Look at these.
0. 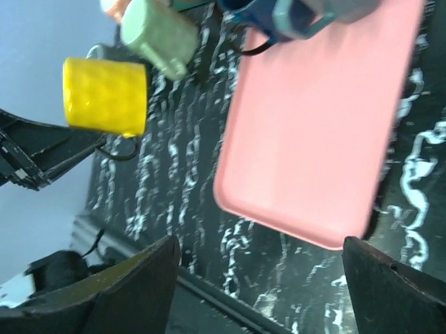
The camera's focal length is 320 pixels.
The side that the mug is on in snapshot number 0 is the left.
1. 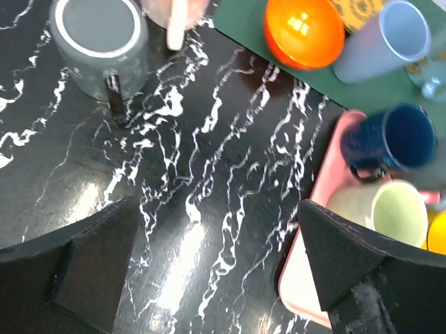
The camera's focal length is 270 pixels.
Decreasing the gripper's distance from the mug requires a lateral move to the right.
